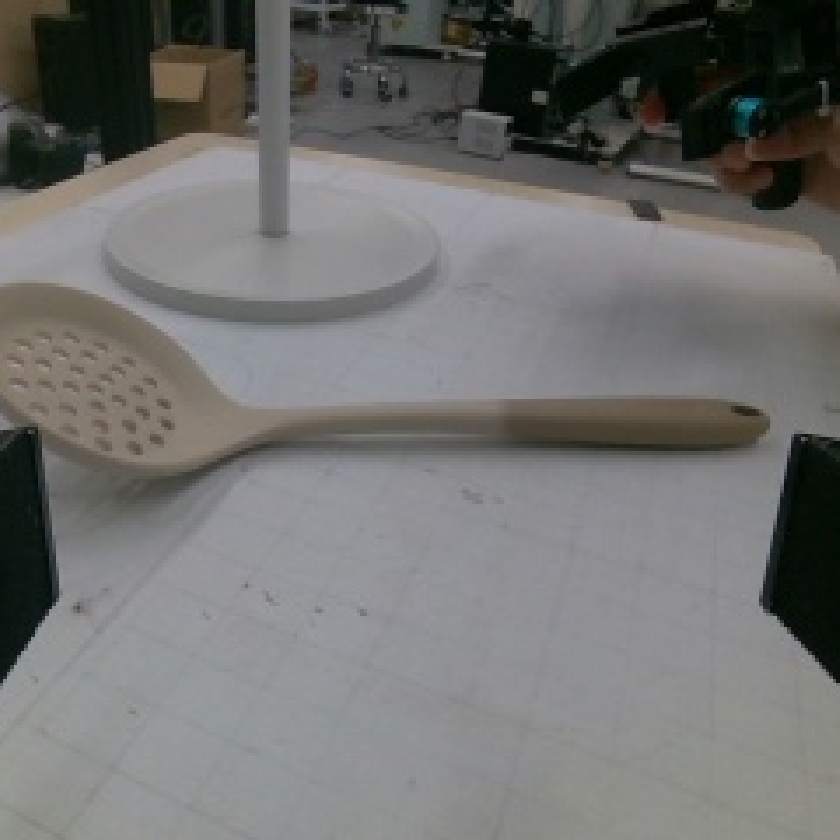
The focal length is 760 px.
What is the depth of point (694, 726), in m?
0.209
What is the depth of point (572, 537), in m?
0.273
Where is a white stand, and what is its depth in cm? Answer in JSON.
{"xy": [211, 257], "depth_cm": 44.5}
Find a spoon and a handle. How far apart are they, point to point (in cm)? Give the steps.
Spoon: at (89, 376), depth ≈ 29.6 cm
Handle: at (628, 421), depth ≈ 31.7 cm
Offset across the image ≈ 21.9 cm
Depth offset = 31.7 − 29.6 = 2.1 cm
Total distance = √(offset across the image² + depth offset²) = √(21.9² + 2.1²) = 22.0 cm
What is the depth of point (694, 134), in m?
0.323
